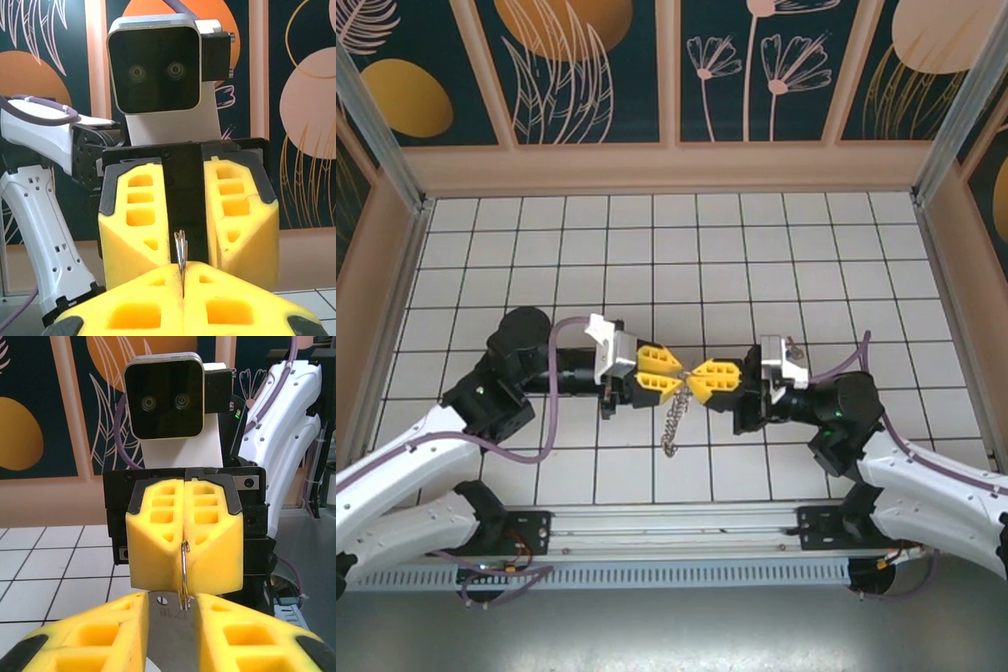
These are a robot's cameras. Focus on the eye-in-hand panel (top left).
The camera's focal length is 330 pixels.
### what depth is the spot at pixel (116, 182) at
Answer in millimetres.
143 millimetres.

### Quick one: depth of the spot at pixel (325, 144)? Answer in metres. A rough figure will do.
0.74 metres.

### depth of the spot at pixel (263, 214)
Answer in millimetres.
117 millimetres.

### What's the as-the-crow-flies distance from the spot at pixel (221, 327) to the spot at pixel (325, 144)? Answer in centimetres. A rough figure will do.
77 centimetres.

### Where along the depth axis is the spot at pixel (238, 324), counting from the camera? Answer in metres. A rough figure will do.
0.07 metres.

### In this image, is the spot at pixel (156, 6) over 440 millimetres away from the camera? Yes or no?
Yes.

